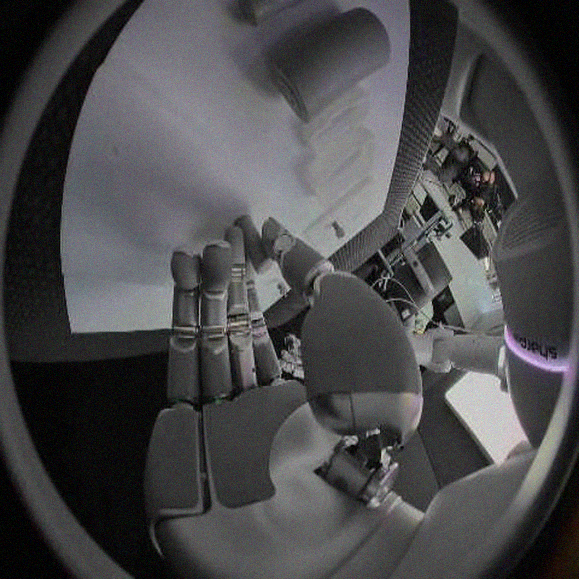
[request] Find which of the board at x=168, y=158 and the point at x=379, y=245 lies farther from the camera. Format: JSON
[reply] {"answer": "point at x=379, y=245"}
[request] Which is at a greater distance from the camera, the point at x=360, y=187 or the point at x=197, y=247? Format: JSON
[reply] {"answer": "point at x=360, y=187"}
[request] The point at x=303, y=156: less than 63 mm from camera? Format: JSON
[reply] {"answer": false}
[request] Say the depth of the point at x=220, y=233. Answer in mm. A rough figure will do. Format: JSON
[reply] {"answer_mm": 135}
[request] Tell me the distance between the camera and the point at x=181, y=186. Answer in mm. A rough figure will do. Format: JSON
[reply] {"answer_mm": 82}
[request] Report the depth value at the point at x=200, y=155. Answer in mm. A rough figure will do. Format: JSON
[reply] {"answer_mm": 76}
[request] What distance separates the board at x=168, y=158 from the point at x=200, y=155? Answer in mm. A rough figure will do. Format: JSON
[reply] {"answer_mm": 19}
